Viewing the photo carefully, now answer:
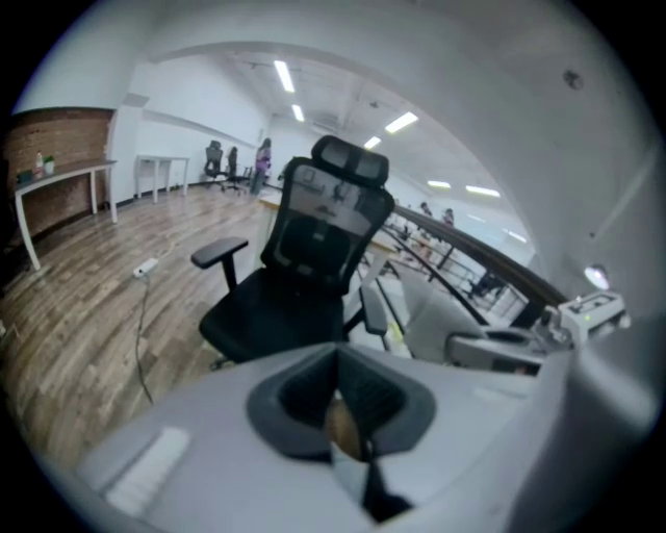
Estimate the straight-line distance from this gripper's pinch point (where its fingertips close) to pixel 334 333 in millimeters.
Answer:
521

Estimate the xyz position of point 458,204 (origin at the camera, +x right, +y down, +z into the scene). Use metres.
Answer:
(4.808, -2.453, 4.838)

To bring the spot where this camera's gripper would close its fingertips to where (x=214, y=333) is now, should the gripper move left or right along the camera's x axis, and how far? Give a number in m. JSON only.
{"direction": "left", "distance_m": 0.374}

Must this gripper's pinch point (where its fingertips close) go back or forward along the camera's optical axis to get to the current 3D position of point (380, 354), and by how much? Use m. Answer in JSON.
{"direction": "back", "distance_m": 0.020}

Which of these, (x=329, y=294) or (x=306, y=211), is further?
(x=329, y=294)

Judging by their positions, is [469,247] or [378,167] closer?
[469,247]

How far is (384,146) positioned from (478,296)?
554.7cm

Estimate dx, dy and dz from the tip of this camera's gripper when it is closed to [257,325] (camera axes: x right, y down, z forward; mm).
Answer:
(-267, 142, 372)

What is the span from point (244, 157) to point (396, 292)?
19.416 ft

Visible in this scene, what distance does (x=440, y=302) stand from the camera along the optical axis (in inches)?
5.92

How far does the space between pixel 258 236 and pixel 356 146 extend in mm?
686

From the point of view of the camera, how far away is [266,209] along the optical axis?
739mm

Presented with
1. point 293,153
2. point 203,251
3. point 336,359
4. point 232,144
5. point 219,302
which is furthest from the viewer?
point 293,153

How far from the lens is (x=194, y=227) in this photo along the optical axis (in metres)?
1.516

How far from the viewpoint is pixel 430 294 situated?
6.34 inches

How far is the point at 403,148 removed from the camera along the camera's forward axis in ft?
13.710

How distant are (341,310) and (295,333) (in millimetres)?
264

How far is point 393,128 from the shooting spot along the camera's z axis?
9.298 ft

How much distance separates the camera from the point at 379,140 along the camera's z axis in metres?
4.089

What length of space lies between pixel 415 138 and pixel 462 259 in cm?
358.4

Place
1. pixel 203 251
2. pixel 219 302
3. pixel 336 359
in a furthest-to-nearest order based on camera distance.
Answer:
pixel 219 302 > pixel 203 251 > pixel 336 359

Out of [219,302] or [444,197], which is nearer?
[219,302]

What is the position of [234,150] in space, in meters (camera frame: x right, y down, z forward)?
(-2.284, -2.713, 2.726)

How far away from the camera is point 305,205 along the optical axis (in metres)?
0.666

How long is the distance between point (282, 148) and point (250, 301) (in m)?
6.448

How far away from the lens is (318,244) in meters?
0.704

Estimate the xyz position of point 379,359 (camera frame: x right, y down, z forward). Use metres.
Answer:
(0.026, 0.054, 0.081)
